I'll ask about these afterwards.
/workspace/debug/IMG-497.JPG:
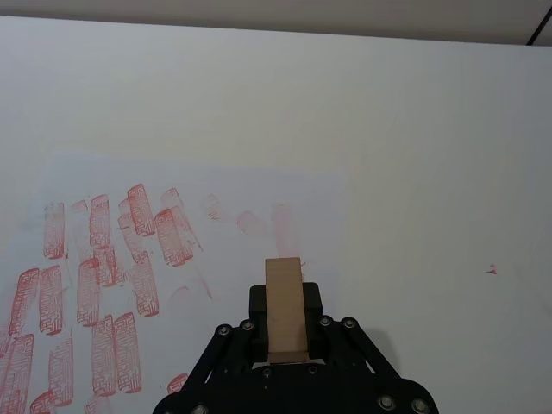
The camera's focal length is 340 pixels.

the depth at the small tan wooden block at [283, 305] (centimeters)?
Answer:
15.5 cm
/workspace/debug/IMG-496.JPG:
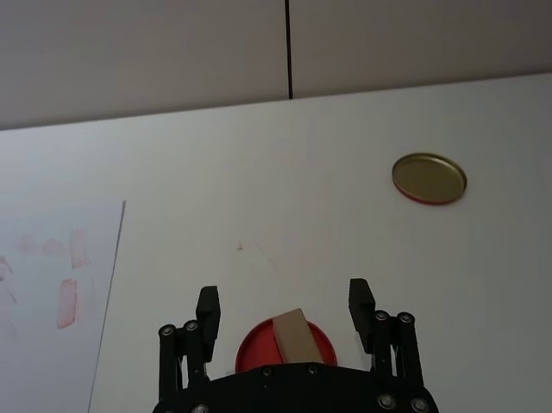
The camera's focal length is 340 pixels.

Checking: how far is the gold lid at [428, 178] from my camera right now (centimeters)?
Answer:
30.9 cm
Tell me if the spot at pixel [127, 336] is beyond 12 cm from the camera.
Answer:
yes
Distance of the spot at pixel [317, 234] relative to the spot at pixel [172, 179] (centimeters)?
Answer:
15.2 cm
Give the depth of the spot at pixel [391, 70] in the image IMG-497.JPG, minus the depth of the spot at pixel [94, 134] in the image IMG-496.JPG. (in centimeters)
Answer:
-11.9 cm
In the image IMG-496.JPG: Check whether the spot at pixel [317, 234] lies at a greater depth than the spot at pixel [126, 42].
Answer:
no
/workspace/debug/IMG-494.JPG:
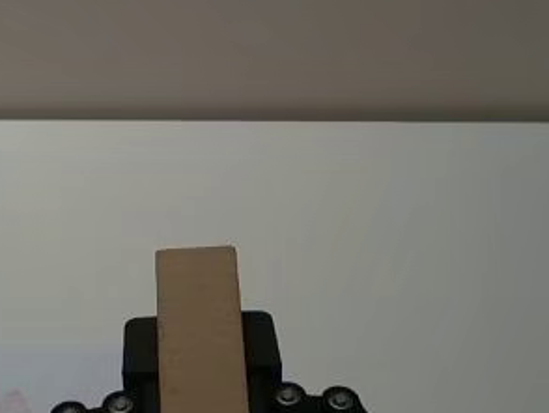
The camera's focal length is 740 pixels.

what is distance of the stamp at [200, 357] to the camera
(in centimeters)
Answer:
15.5 cm
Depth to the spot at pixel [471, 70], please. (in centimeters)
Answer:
37.8 cm
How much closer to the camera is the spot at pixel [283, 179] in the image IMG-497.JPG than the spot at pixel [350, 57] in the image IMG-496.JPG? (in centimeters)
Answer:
14.9 cm
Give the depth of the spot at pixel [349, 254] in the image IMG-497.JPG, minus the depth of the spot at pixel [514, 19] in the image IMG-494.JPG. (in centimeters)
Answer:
-15.1 cm
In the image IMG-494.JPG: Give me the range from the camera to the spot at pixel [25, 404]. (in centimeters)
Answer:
31.9 cm
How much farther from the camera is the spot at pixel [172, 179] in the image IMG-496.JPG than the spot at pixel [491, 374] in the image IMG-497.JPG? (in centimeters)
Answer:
16.0 cm
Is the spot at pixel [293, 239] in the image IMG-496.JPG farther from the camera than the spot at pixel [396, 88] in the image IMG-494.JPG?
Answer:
no
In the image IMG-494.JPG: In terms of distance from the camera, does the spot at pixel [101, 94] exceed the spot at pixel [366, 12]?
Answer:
yes
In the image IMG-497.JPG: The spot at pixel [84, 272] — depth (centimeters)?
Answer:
20.4 cm
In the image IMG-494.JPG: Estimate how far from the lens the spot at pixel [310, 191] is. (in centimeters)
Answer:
38.2 cm
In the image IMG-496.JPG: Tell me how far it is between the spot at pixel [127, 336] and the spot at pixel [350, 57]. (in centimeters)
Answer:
34.8 cm
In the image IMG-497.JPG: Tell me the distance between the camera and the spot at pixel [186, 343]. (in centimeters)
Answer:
18.4 cm
